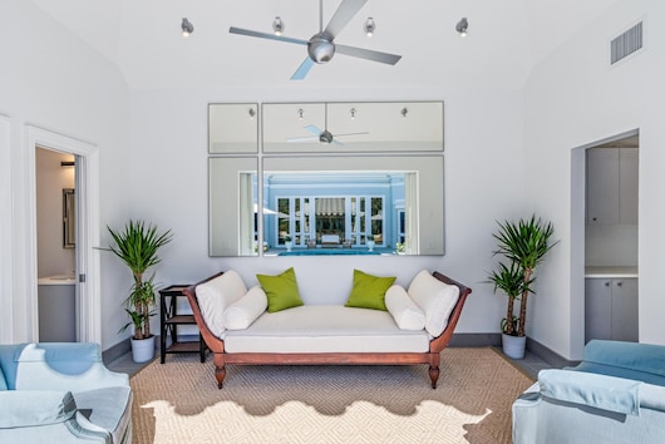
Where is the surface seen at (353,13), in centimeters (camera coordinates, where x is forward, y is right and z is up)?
(226, 13, 133)

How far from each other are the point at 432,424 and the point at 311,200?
2.78 metres

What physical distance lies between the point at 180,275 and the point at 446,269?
10.5 feet

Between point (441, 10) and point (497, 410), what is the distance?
12.3 feet

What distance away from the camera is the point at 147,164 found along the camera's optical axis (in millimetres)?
4231

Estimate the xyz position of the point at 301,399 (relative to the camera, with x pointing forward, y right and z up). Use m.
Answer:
(2.90, -0.25, -1.46)

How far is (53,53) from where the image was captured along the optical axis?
3.06 metres

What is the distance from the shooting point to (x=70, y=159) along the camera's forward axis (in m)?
4.26

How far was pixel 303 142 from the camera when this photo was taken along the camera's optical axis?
427 centimetres

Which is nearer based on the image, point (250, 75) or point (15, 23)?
point (15, 23)

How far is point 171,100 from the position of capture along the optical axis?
425cm

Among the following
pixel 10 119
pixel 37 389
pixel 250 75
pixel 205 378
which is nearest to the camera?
pixel 37 389

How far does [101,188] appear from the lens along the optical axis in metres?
3.68

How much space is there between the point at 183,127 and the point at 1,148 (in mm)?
1892

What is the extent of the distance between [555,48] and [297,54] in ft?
8.91

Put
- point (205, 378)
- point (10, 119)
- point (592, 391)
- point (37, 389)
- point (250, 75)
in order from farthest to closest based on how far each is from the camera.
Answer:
1. point (250, 75)
2. point (205, 378)
3. point (10, 119)
4. point (37, 389)
5. point (592, 391)

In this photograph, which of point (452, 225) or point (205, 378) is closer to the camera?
point (205, 378)

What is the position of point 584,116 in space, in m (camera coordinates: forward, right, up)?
(3.26, 2.32, 0.98)

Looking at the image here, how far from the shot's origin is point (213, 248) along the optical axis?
4244mm

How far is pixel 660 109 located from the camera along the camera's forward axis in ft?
8.26

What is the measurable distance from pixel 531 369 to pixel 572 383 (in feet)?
7.09

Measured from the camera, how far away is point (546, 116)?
12.5 feet
